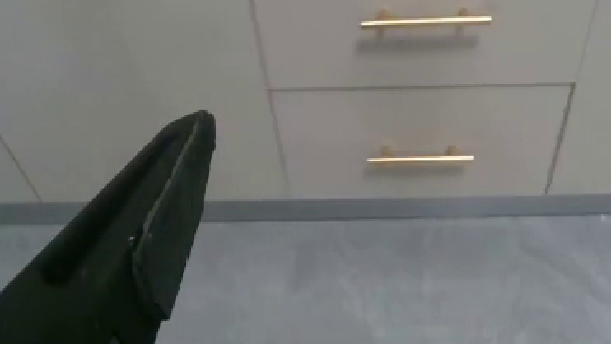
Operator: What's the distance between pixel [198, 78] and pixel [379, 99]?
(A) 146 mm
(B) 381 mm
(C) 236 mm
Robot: (C) 236 mm
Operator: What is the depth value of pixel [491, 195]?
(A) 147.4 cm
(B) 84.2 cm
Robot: (B) 84.2 cm
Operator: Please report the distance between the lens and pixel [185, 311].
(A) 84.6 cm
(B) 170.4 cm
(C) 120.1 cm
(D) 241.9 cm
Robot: (A) 84.6 cm
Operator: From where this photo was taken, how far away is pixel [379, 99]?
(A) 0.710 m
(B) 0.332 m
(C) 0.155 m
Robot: (A) 0.710 m
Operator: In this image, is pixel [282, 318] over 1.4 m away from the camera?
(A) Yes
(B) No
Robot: (B) No
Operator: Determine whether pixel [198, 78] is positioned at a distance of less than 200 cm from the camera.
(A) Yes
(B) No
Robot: (A) Yes
